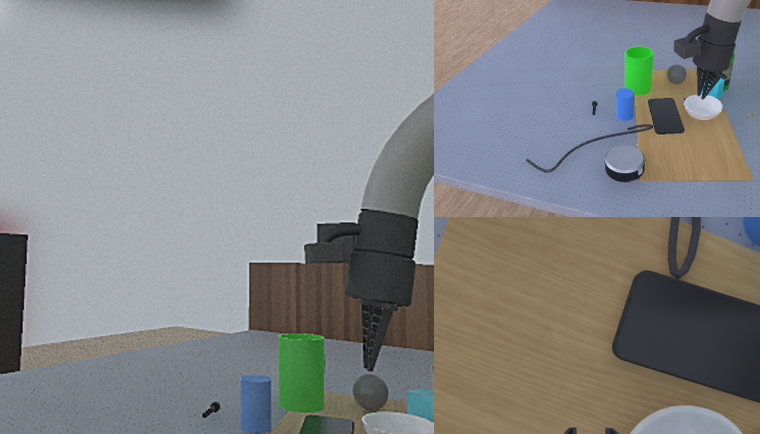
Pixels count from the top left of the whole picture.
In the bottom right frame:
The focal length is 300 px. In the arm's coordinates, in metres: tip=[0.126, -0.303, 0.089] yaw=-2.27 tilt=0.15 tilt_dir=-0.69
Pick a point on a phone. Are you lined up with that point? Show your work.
Phone: pixel (691, 334)
Going straight down, the gripper lands at: (579, 372)
Error right in the image: about 0.083 m
Error up in the image: about 0.032 m
Image right, in the arm's axes = (cos(yaw), sin(yaw)) = (cos(-2.27), sin(-2.27)) = (-0.644, -0.765)
Image up, in the arm's axes = (-sin(yaw), cos(yaw)) = (0.765, -0.644)
Move = error right * image right + error up * image up = 0.083 * (-0.644, -0.765) + 0.032 * (0.765, -0.644) = (-0.029, -0.084) m
Target = tip + move = (0.126, -0.303) + (-0.029, -0.084) = (0.097, -0.387) m
Length of the move = sqrt((-0.029)^2 + (-0.084)^2) = 0.089 m
Lined up (within 0.02 m)? 0.089 >= 0.02, so no
